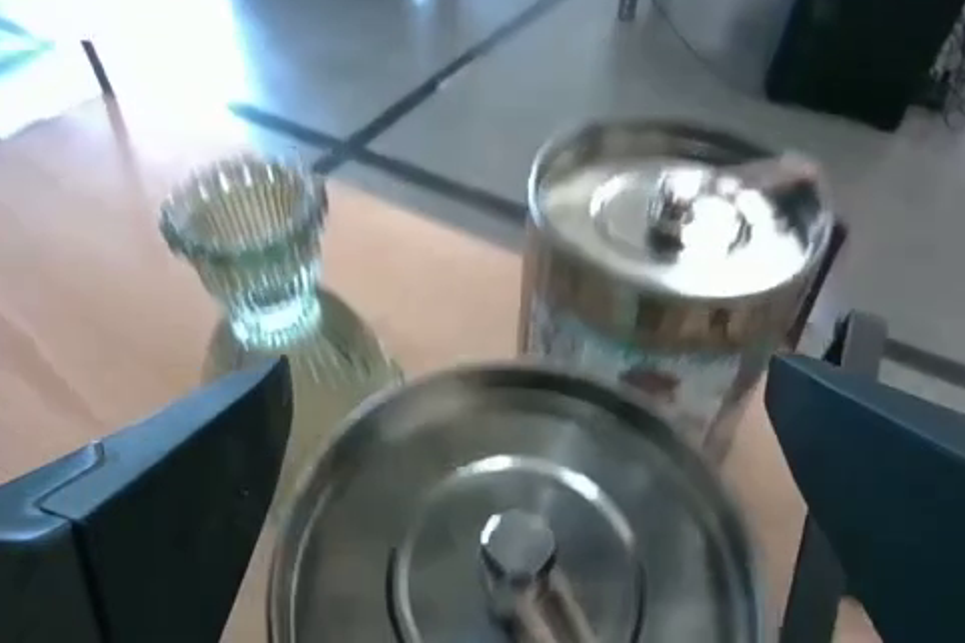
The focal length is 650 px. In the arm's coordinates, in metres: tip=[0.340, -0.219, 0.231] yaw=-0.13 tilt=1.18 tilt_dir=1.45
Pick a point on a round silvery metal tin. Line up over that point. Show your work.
Round silvery metal tin: at (519, 505)
Where the gripper would land: (545, 415)
Offset right in the image: about -0.006 m
Offset up in the image: about -0.016 m
Image right, in the arm's axes = (cos(yaw), sin(yaw)) = (cos(-0.13), sin(-0.13)) = (0.992, -0.130)
Image up, in the arm's axes = (-sin(yaw), cos(yaw)) = (0.130, 0.992)
Move = offset right * image right + offset up * image up = -0.006 * (0.992, -0.130) + (-0.016) * (0.130, 0.992) = (-0.008, -0.015) m
New position = tip + move = (0.340, -0.219) + (-0.008, -0.015) = (0.332, -0.234) m
Distance to move = sqrt((-0.008)^2 + (-0.015)^2) = 0.017 m
Lined up before moving (within 0.02 m)? 0.017 < 0.02, so yes
